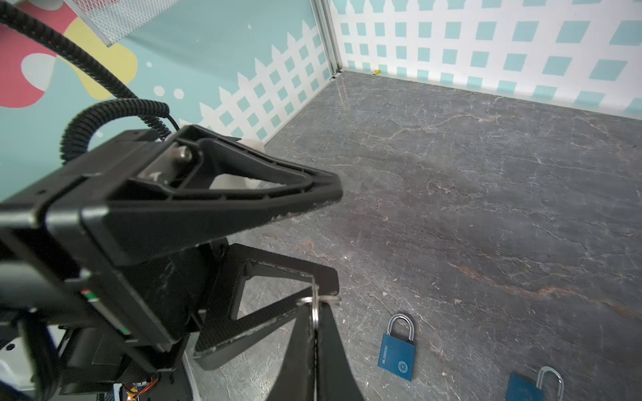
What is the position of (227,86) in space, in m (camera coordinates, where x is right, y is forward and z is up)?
(-0.224, 0.571, 0.253)

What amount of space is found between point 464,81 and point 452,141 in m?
0.194

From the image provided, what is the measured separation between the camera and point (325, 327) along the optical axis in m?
0.077

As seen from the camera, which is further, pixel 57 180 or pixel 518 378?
pixel 518 378

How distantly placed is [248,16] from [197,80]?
0.629 ft

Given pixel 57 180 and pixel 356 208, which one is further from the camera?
pixel 356 208

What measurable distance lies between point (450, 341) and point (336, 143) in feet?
1.289

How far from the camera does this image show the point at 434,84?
0.554 metres

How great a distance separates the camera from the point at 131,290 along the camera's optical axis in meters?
0.073

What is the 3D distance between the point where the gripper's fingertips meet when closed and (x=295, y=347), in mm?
27

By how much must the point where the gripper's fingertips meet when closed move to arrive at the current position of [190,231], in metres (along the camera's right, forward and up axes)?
(-0.038, -0.024, 0.039)

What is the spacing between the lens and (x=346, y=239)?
384 millimetres

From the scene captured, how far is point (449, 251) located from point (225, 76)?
23.37 inches

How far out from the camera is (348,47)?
0.686 m

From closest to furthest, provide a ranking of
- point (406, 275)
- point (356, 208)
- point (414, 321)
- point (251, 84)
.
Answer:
point (414, 321)
point (406, 275)
point (356, 208)
point (251, 84)

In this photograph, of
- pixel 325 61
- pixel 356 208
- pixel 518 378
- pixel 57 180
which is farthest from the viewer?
pixel 325 61

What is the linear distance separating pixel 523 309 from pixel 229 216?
35.0 cm

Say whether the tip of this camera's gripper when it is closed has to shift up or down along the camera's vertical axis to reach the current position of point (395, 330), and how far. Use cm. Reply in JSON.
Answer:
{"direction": "down", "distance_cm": 11.8}

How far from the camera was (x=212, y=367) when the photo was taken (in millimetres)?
111

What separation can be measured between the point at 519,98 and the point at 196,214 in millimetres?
624

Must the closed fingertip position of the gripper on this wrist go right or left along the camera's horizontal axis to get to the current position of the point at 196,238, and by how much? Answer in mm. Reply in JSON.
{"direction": "left", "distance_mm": 37}

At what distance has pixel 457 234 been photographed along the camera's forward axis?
32.9cm

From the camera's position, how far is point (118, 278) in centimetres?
6.9

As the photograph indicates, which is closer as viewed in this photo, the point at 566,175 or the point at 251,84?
the point at 566,175

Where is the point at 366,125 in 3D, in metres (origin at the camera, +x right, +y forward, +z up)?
(0.119, 0.526, 0.146)

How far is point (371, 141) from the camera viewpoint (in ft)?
1.615

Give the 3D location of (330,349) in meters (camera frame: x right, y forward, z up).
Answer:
(0.005, 0.068, -0.045)
